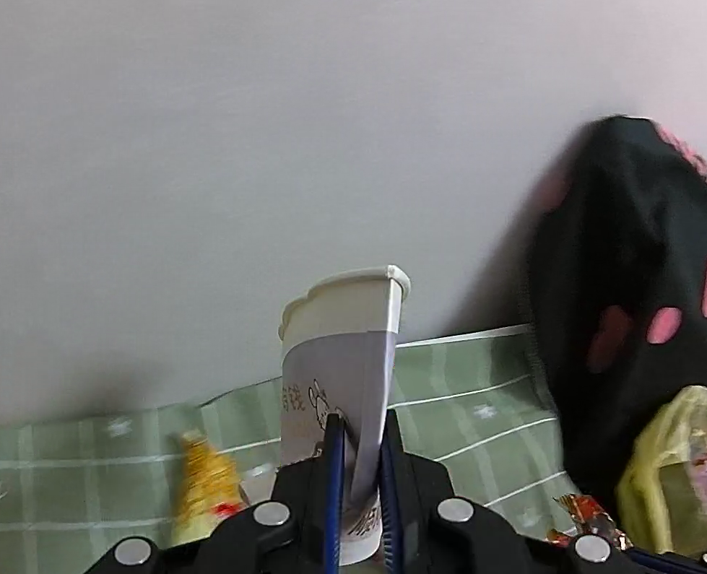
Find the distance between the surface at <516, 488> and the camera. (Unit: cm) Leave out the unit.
29.8

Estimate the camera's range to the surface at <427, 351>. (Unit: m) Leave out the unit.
0.348

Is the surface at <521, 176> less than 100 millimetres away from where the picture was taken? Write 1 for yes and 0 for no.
0

